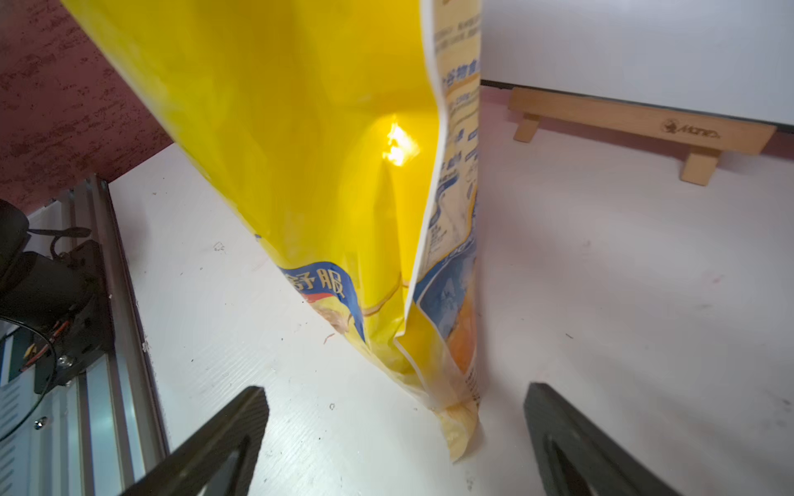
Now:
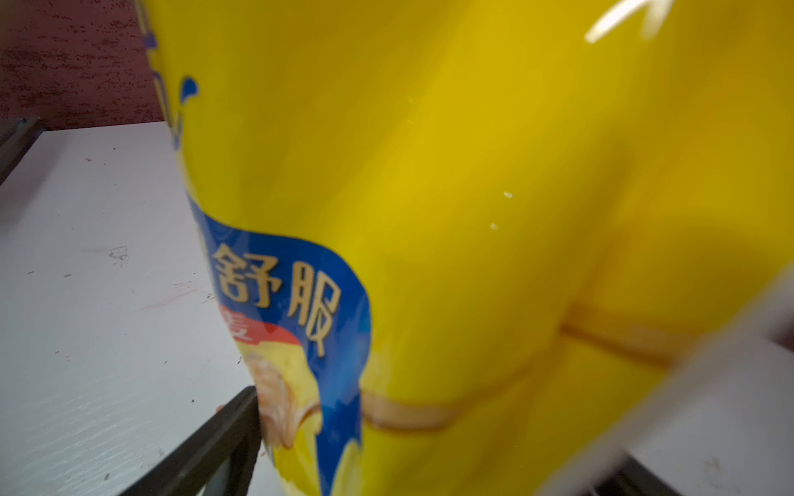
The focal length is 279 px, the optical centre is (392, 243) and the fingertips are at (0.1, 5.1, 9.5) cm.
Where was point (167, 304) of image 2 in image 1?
[264, 265]
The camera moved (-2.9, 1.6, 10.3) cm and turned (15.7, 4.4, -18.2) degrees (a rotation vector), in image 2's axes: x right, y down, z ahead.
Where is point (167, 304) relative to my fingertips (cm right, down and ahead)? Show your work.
In image 1: (264, 265)
Lens distortion: small
With the camera's turn undone = (264, 265) rotated by (-15.7, -4.4, 18.2) degrees = (218, 297)
Parallax in x = 218 - 167 = 51 px
Pixels from centre = 218 - 392 = -174 px
Depth = (focal length * move right - pixels from centre * move ahead) / parallax = (279 * (-2.9) - (-174) * 10.3) / 51 = (-809.1 - (-1792.2)) / 51 = 983.1 / 51 = 19.3 cm
Right of the camera: about -15.7 cm
Down from the camera: about 3.9 cm
Offset = (right, down, depth) - fingertips = (-15.7, 3.9, 19.3) - (0.1, 5.1, 9.5) = (-15.8, -1.2, 9.8) cm
Is that point where the fingertips would close? no
